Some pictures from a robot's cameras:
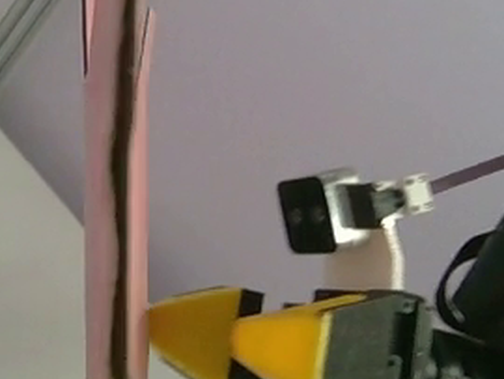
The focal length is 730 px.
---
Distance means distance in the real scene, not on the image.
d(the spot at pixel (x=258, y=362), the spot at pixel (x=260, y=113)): 0.537 meters
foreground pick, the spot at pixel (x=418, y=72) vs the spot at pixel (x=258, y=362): the spot at pixel (x=258, y=362)
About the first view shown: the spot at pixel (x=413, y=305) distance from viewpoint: 0.329 meters
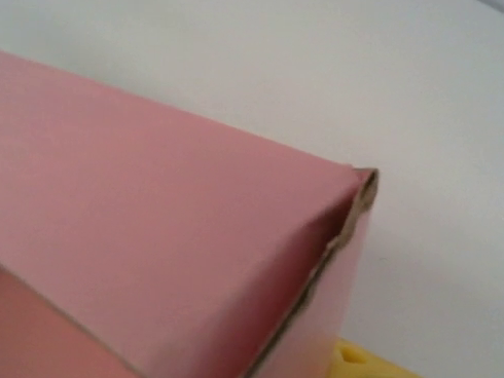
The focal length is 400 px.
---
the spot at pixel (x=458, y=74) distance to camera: 0.351 meters
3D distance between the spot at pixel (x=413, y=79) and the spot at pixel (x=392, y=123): 0.060 meters
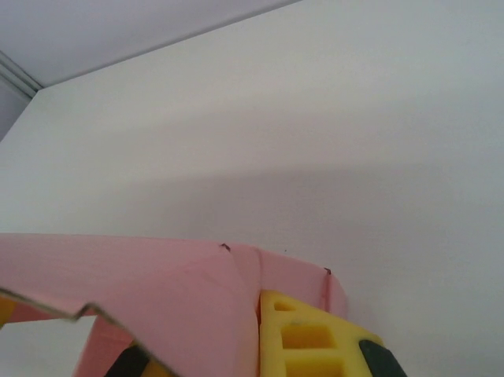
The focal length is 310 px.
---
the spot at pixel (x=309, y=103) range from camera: 0.280 meters
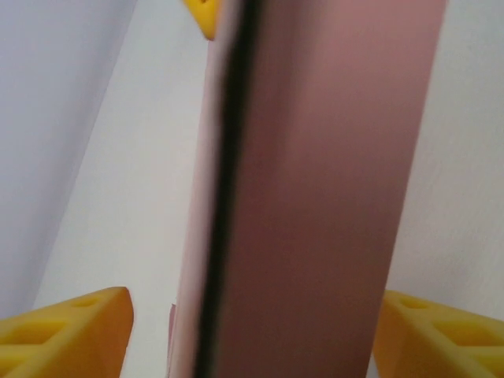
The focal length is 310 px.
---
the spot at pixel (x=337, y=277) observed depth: 0.068 meters
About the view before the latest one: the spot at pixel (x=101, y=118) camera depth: 0.439 meters
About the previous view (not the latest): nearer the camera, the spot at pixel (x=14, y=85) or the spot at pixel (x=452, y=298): the spot at pixel (x=452, y=298)
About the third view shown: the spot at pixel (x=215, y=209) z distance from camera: 0.259 meters
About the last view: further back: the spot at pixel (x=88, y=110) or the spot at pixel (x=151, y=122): the spot at pixel (x=88, y=110)
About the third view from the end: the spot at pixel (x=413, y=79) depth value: 0.343 meters
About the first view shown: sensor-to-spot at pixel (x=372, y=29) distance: 0.767 meters
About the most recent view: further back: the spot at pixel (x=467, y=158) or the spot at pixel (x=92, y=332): the spot at pixel (x=467, y=158)
